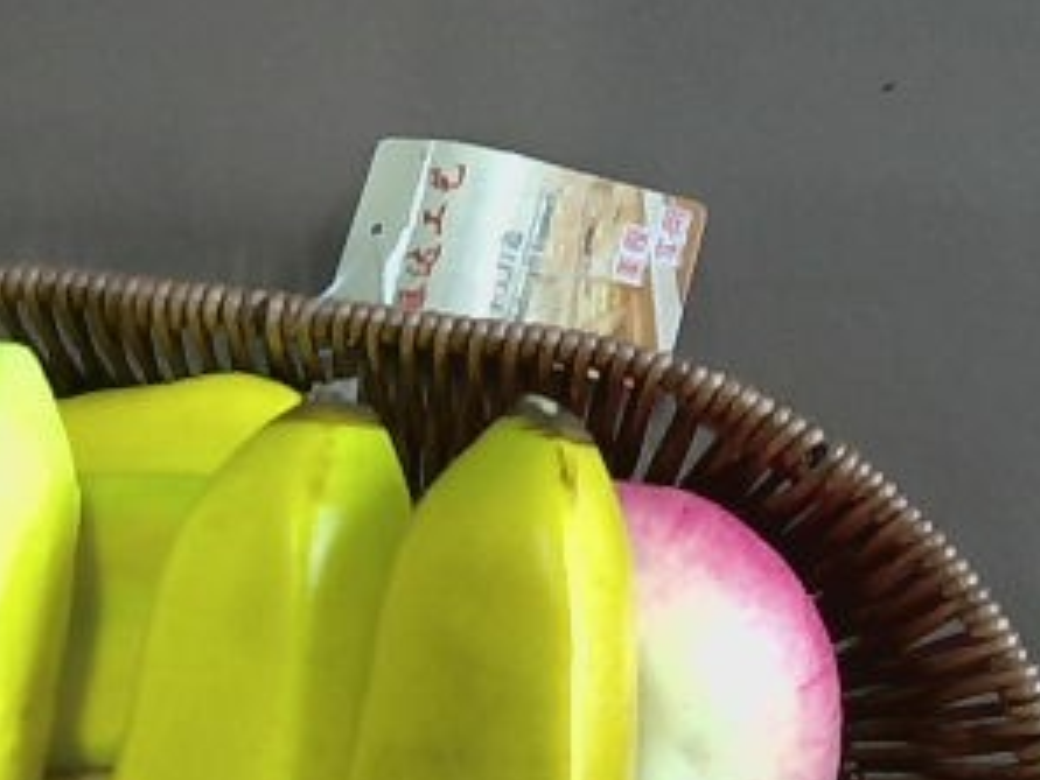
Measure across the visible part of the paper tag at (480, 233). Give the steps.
Real size ≈ 7.2 cm
Edges: (358, 212), (693, 271)
Size in the image = √((693 − 358)² + (271 − 212)²) = 340 px
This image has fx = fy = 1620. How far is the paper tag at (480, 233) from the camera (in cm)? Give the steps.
Distance from the camera = focal length × real size ÷ size in the image = 1620 × 7.2 ÷ 340 = 34.3 cm
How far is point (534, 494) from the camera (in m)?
0.227
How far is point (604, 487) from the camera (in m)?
0.238
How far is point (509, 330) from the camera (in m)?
0.294
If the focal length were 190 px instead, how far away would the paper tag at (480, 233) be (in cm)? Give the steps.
Distance from the camera = focal length × real size ÷ size in the image = 190 × 7.2 ÷ 340 = 4.0 cm
